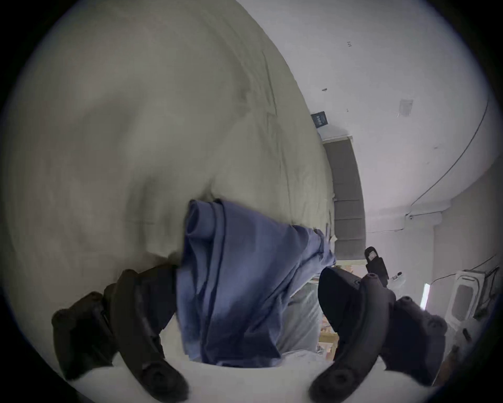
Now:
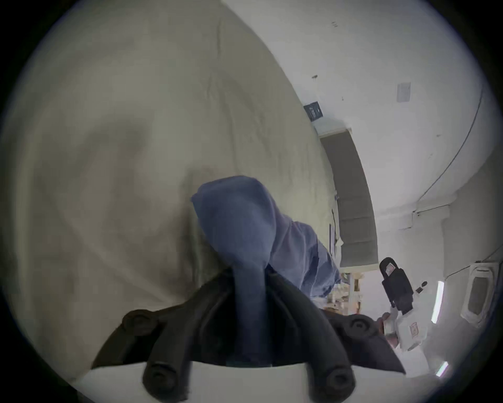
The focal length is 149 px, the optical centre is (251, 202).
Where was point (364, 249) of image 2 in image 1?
[354, 245]
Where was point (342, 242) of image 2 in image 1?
[335, 239]
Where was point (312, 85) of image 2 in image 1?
[321, 97]
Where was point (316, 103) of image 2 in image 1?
[322, 112]
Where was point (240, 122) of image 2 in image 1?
[291, 169]
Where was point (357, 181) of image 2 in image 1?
[353, 186]
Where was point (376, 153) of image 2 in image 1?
[373, 158]
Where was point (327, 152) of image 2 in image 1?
[328, 156]
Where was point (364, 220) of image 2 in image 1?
[356, 221]
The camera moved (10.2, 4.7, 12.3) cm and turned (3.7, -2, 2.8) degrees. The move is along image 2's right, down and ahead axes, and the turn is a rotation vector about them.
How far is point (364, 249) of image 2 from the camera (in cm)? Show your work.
Same point in image 1: (354, 245)
Lens distortion: too large to triangulate
Estimated depth ~ 76.2 cm
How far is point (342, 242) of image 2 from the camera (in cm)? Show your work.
Same point in image 1: (335, 239)
Lens distortion: too large to triangulate
Estimated depth ~ 84.1 cm
